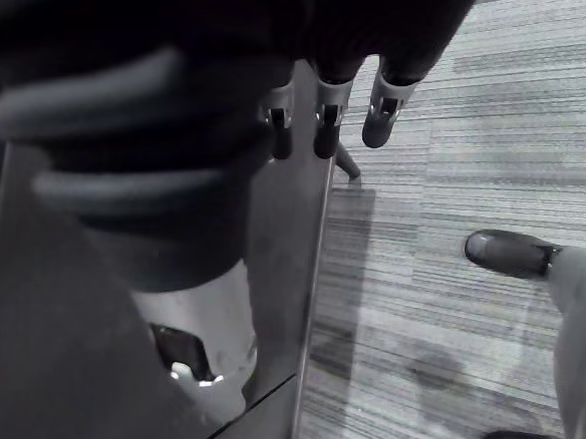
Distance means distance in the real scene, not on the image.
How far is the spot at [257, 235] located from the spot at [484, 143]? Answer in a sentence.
Going straight from the spot at [257, 235] to the spot at [484, 143] covers 536 millimetres.

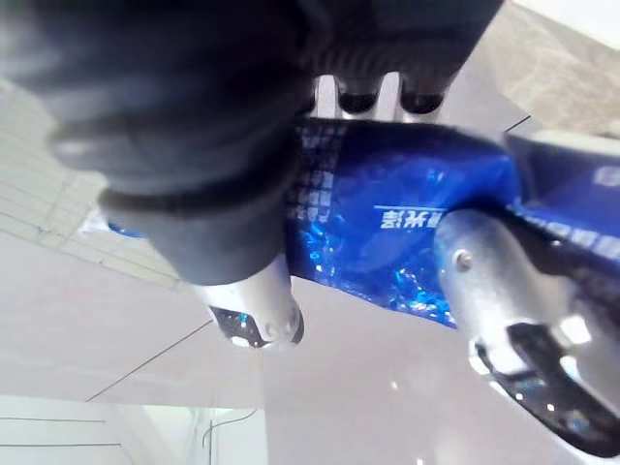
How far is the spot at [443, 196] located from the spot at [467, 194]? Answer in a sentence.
Going straight from the spot at [443, 196] to the spot at [467, 194] covers 6 millimetres.

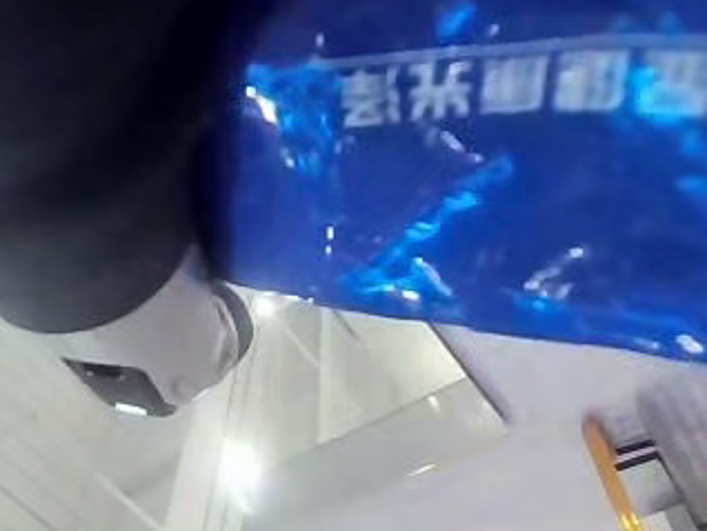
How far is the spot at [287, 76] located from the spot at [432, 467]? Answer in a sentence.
Going straight from the spot at [287, 76] to the spot at [432, 467] covers 625 millimetres.

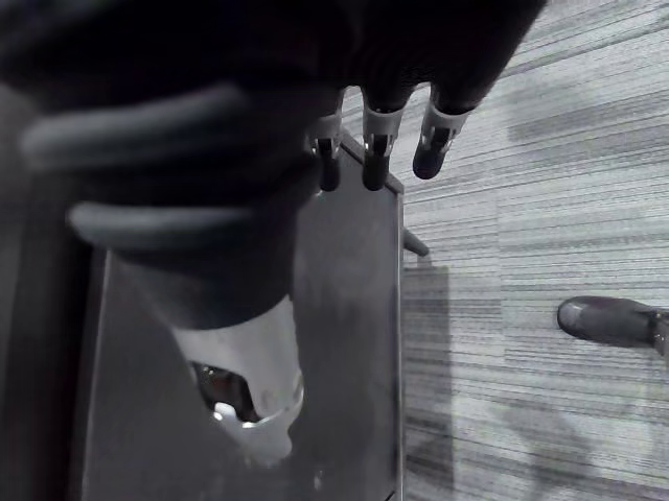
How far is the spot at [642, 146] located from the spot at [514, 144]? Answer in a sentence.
Going straight from the spot at [642, 146] to the spot at [514, 144] covers 196 millimetres.

